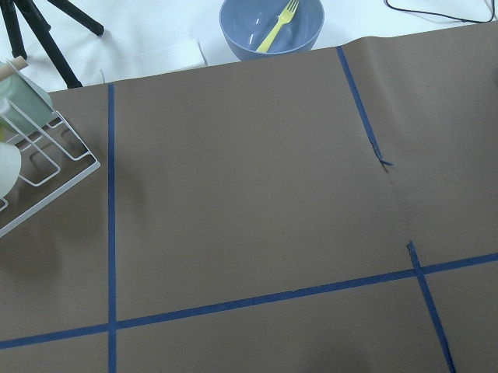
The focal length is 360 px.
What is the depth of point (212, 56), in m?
0.764
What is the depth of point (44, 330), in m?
0.460
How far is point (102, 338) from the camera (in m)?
0.454
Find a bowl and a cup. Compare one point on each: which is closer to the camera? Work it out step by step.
Bowl: pixel (246, 19), depth ≈ 72.8 cm
Cup: pixel (9, 151), depth ≈ 44.5 cm
Compare the depths: 44.5 < 72.8
Answer: cup
